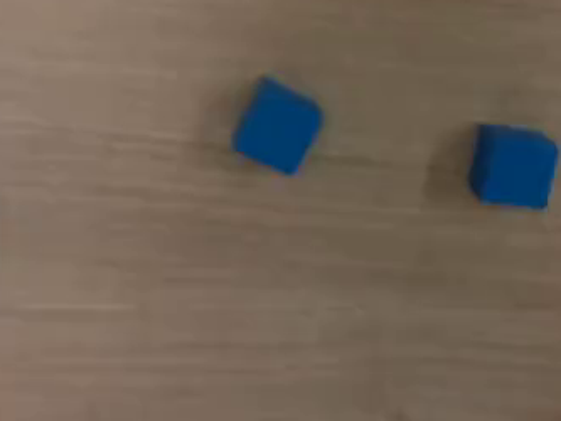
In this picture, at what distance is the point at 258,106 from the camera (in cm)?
36.4

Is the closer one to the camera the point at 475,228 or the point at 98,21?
the point at 98,21

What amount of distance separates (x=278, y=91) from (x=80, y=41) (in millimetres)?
76

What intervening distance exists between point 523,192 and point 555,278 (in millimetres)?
56

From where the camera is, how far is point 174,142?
39.4cm

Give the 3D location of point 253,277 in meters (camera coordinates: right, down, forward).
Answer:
(-0.011, 0.026, 0.411)

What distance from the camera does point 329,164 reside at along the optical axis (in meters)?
0.398

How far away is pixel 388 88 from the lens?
1.280 feet

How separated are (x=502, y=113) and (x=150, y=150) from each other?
5.37 inches

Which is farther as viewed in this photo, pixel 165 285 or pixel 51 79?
pixel 165 285

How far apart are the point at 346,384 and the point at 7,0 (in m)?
0.200

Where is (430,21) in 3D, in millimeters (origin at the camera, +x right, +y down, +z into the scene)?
(56, -72, 383)

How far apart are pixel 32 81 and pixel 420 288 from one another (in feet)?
0.558

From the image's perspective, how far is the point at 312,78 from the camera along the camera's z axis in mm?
388

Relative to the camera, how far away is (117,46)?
383 mm

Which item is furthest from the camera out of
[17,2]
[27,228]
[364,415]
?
[364,415]

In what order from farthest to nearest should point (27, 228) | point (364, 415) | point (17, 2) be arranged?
point (364, 415), point (27, 228), point (17, 2)

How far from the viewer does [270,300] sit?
0.414 meters

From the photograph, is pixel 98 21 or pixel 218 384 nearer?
pixel 98 21

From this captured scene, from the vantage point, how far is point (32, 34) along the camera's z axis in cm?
38.1

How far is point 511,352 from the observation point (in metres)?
0.424

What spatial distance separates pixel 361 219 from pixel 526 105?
0.257ft

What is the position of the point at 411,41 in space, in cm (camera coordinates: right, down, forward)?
(5.0, -6.4, 38.5)
